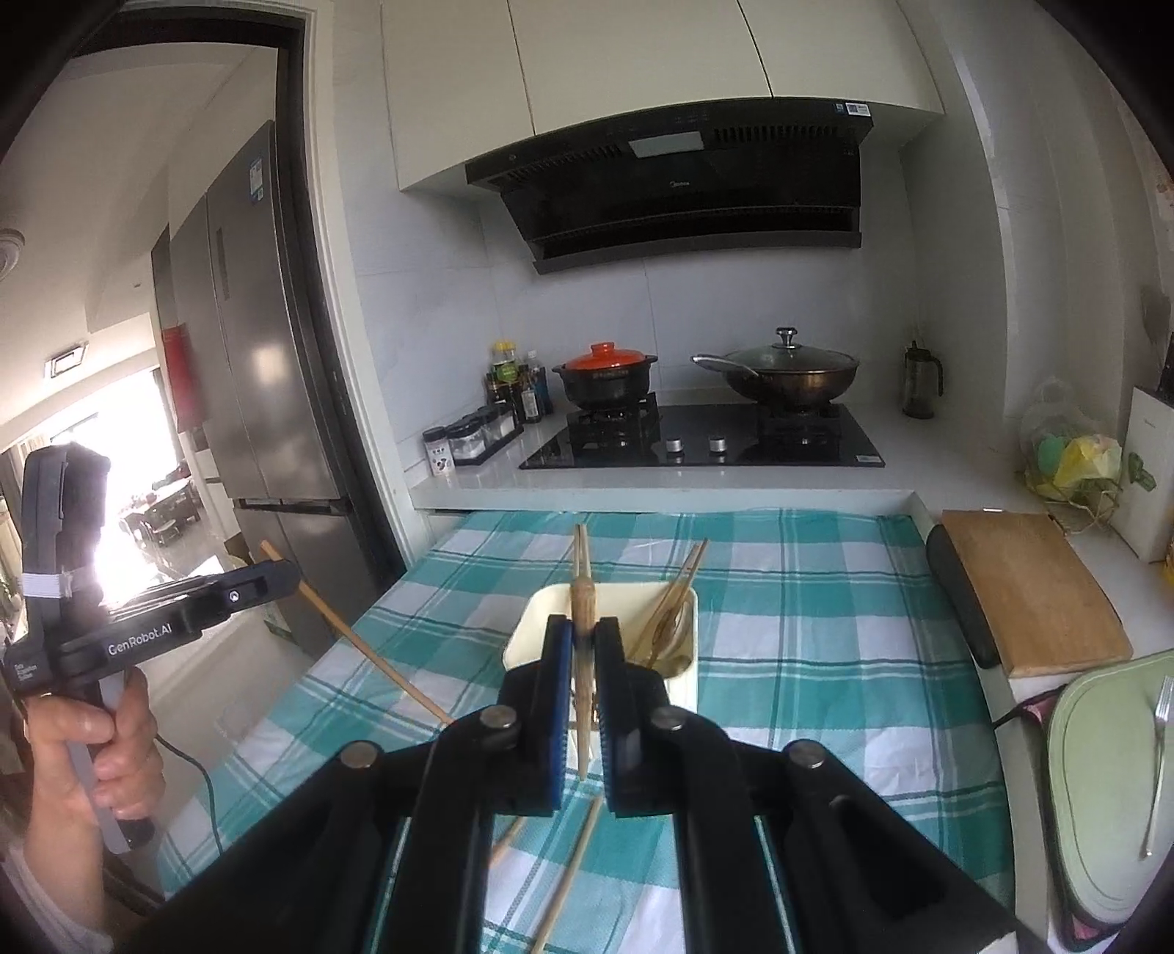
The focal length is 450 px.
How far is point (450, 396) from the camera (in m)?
1.118
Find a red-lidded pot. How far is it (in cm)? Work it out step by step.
Pixel: (609, 376)
Edge pixels: (562, 380), (649, 369)
Apparent size = sqrt((649 - 562)^2 + (380 - 369)^2) = 88 px
Physical size: about 19.9 cm
Depth = focal length * physical size / apparent size = 450 * 19.9 / 88 = 101.8 cm
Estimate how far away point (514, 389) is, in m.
1.270
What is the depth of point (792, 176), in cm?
73.1
